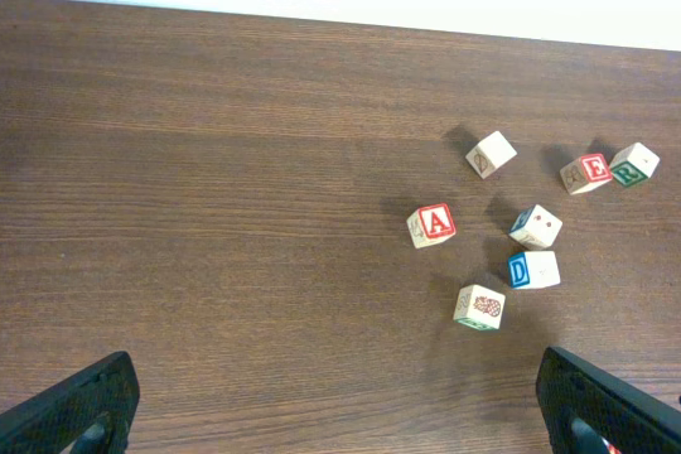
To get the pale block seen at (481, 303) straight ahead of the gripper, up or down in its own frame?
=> The gripper should go down.
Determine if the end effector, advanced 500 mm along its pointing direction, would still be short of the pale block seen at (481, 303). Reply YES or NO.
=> NO
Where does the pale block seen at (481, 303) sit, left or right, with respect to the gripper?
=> I'd say right.
